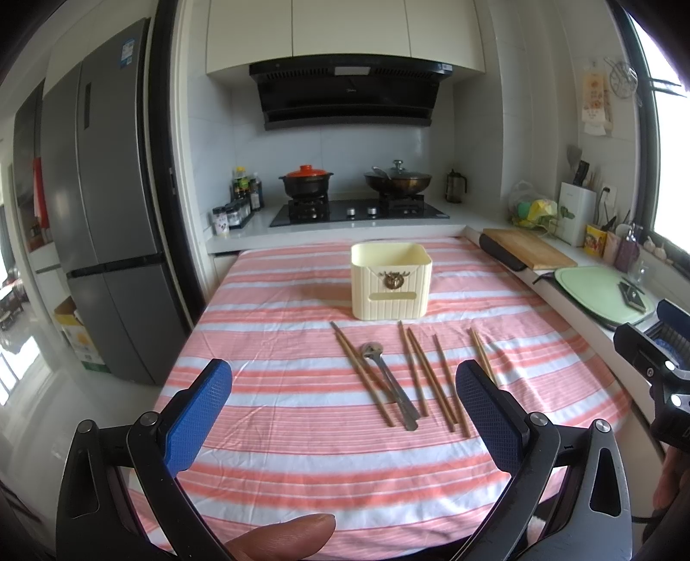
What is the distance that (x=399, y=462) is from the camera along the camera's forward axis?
276 mm

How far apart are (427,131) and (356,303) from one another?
1.260m

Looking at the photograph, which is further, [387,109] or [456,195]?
[456,195]

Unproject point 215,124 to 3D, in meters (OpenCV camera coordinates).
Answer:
(-0.574, -0.725, 0.941)

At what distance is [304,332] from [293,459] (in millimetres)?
273

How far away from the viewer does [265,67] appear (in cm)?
78.5

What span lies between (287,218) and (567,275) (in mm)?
1057

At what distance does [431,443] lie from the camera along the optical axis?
296 mm

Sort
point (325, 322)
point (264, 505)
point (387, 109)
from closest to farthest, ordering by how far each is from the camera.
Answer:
point (264, 505) < point (325, 322) < point (387, 109)

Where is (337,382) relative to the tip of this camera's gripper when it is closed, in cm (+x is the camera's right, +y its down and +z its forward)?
(-0.9, 12.0, 27.8)

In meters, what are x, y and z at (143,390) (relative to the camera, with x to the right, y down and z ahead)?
(-1.203, 0.631, 1.187)

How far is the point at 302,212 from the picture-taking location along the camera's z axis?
1131mm

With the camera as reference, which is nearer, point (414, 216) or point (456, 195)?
point (414, 216)

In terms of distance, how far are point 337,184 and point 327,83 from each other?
1.879 feet

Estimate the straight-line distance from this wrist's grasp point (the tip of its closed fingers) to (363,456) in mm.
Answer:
244

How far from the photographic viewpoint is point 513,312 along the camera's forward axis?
1.753 ft

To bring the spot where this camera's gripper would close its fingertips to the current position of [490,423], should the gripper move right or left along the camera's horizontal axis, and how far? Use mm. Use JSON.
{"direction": "right", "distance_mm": 53}

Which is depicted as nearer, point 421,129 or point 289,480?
point 289,480

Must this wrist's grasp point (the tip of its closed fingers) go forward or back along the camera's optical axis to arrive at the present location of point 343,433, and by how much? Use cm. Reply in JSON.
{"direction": "forward", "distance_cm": 19.4}

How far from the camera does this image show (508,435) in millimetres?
63

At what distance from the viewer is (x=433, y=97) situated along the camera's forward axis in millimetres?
1050

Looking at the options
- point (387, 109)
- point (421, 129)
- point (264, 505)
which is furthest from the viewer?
point (421, 129)

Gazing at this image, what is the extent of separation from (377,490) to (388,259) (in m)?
0.477

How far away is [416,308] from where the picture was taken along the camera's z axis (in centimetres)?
53.6

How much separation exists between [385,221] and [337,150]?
60.5cm

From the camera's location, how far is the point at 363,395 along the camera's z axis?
1.255ft

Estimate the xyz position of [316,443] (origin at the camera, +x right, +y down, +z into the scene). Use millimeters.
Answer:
(-35, 210, 309)
